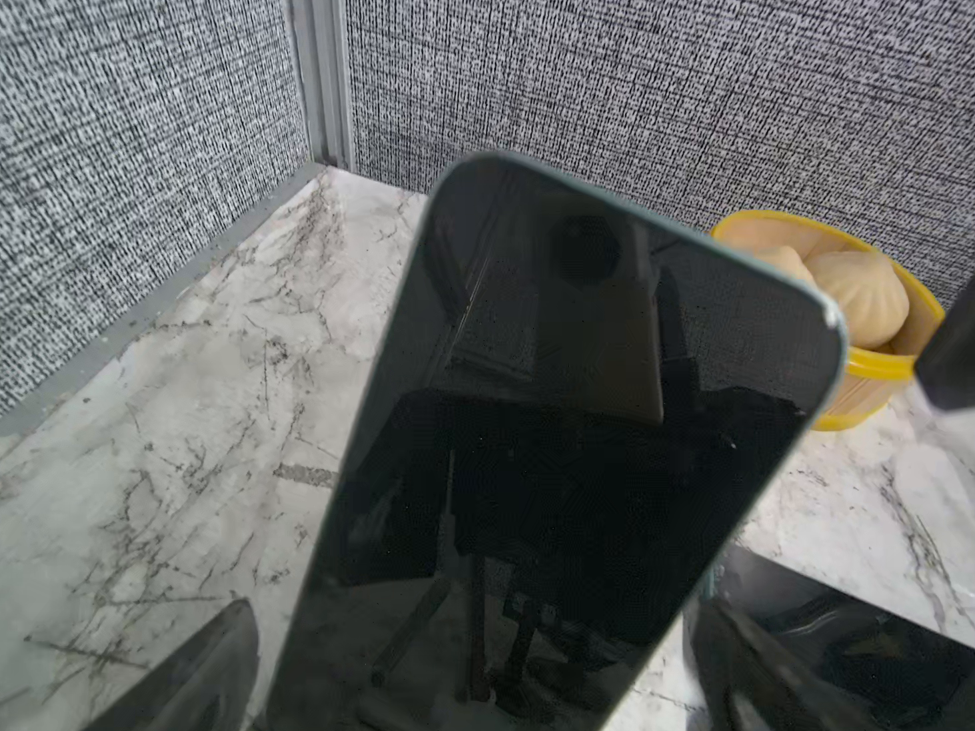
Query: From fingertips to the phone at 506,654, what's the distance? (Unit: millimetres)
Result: about 21 millimetres
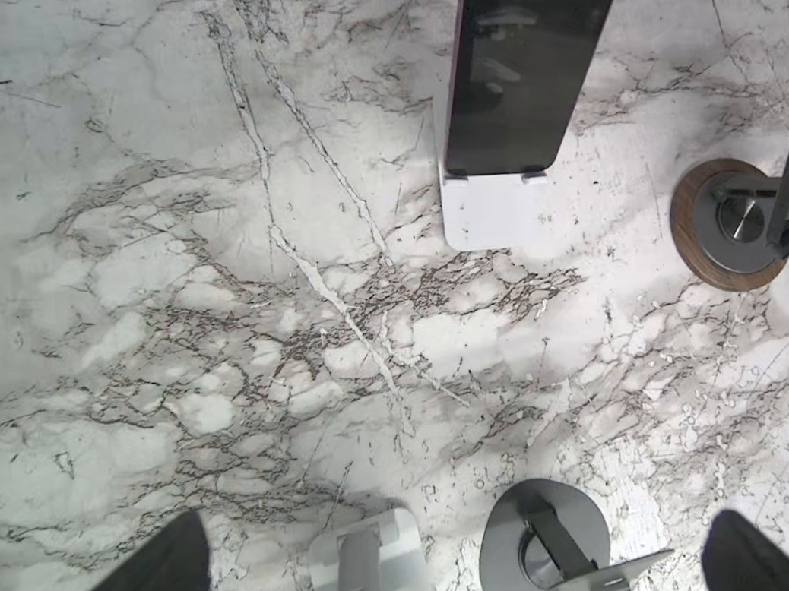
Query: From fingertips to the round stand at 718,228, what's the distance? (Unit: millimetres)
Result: about 337 millimetres
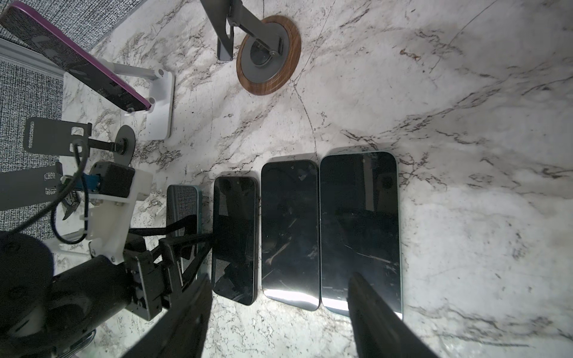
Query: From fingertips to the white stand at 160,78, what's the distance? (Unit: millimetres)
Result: about 381 millimetres
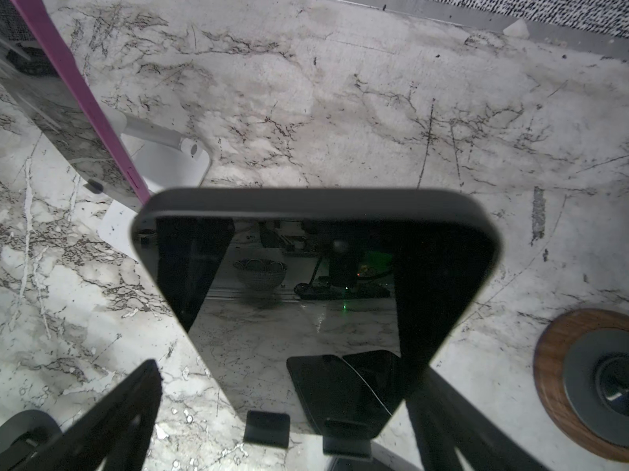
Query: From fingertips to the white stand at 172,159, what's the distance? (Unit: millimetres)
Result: about 205 millimetres
